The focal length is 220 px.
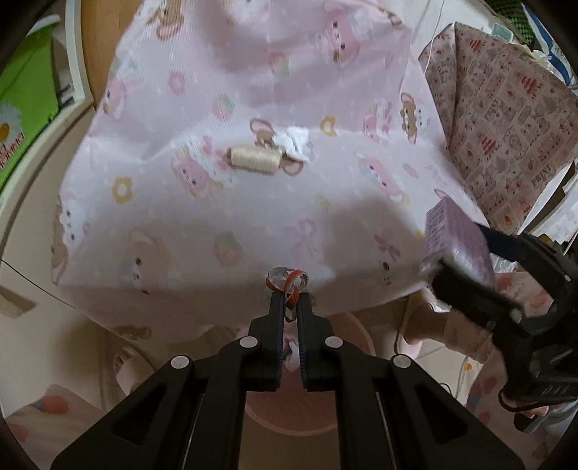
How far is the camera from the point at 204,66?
169 millimetres

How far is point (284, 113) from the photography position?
24.2cm

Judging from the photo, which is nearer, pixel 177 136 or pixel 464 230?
pixel 464 230

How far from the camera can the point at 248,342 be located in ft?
0.257

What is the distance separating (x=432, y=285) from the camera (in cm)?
9.7

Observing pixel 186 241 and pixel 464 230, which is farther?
pixel 186 241

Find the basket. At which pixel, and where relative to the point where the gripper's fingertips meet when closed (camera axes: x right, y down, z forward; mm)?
(289,408), offset (4, 287, 208)

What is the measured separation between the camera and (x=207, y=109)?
8.08 inches

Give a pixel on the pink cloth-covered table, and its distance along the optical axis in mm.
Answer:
(180,202), 180 mm

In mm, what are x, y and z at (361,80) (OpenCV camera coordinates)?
(94, -204, 217)

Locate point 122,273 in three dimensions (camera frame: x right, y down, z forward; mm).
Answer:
(-129, 25, 137)

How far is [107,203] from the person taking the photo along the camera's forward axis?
6.41 inches

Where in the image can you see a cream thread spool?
(255, 159)

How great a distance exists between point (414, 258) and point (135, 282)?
243mm

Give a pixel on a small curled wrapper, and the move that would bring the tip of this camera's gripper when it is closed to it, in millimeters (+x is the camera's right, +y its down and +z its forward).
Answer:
[287,281], offset (0, -11, -3)

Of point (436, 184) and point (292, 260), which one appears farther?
point (436, 184)

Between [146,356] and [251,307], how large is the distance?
490 mm

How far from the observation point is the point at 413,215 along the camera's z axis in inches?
8.66

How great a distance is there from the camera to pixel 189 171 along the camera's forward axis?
0.659 ft

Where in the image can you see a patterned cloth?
(505, 119)

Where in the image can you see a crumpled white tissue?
(294, 141)

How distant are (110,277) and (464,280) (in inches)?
9.12

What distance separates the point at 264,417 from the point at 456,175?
519mm
